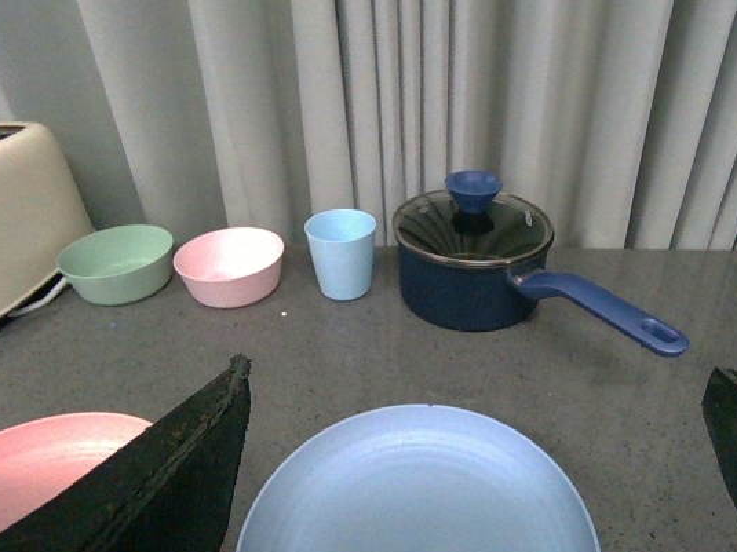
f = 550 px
> Report fingertip-to-bottom plate near x=408, y=493 range. Use centimeters. Round it. Just the number.
33
> How much approach distance remains between the fingertips and the pink plate near x=35, y=459 (centimeters)? Round it. Just the number.
20
> Is the target, the pink plate near x=35, y=459, left or right of where the fingers are?
left
